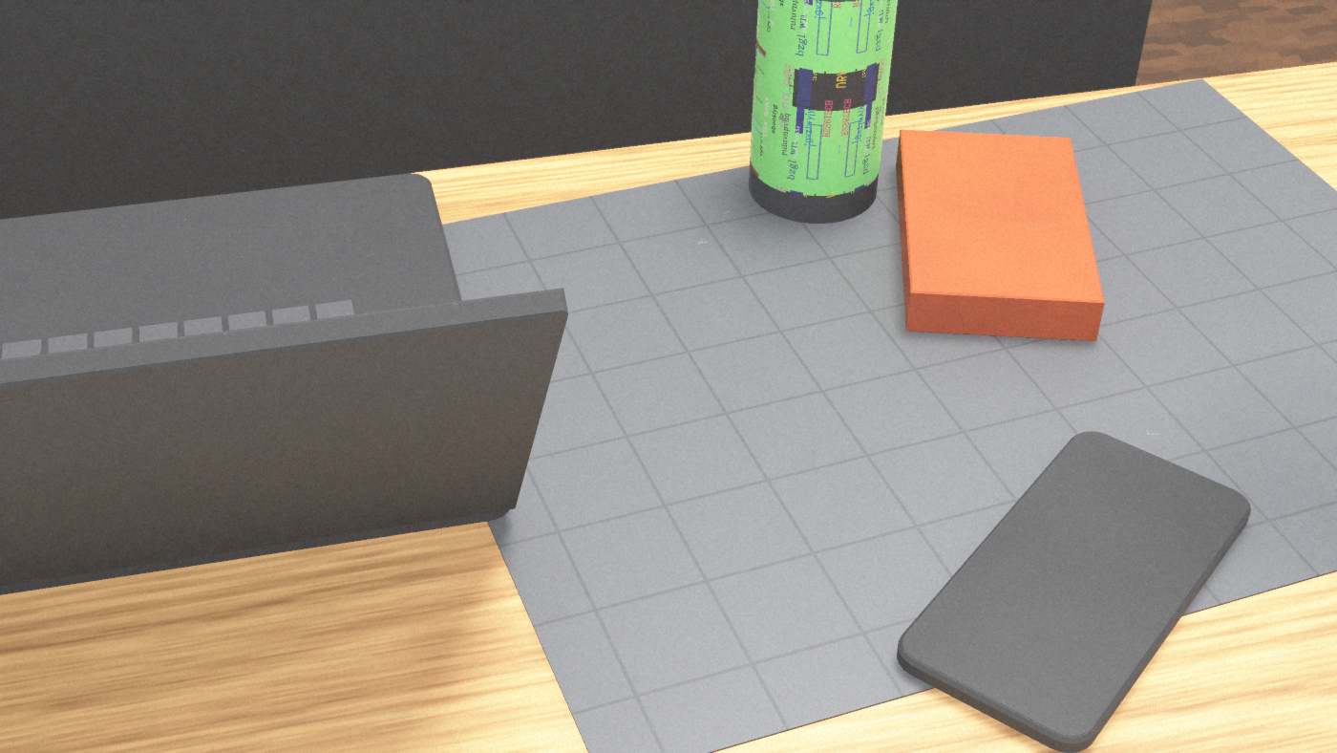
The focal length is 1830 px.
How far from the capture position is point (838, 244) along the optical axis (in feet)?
2.88

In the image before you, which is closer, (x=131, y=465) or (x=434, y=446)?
(x=131, y=465)

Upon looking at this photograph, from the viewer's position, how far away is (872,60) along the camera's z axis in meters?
0.84

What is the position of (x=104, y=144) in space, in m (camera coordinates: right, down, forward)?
(-0.370, -0.152, 1.198)

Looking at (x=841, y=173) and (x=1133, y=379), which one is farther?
(x=841, y=173)

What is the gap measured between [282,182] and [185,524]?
0.64 meters

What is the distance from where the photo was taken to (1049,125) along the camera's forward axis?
3.172ft

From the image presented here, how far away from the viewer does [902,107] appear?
1341 millimetres

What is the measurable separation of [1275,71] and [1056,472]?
394 millimetres

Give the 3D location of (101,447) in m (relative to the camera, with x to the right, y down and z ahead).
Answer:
(-0.169, 0.021, 0.546)

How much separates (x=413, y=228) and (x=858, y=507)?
263 millimetres

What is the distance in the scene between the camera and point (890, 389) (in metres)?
0.79

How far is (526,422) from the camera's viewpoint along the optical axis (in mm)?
607

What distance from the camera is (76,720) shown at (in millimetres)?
641

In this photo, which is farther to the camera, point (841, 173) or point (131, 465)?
point (841, 173)

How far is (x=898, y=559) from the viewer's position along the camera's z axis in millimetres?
710

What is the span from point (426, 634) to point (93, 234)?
29.8cm
